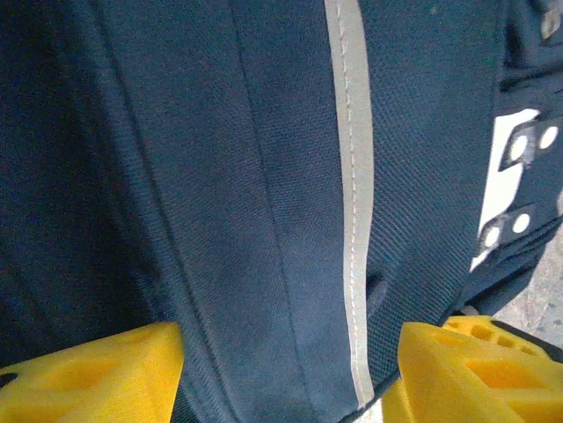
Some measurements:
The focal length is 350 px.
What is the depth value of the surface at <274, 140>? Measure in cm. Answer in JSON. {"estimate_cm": 9.6}
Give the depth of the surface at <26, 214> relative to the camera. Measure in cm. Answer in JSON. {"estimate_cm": 8.2}
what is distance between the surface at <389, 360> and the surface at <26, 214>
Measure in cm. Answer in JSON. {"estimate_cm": 14.0}
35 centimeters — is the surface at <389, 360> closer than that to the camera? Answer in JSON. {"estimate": true}
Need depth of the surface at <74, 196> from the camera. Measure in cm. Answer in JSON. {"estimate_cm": 8.6}
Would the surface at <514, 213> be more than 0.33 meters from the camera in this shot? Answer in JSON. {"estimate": false}
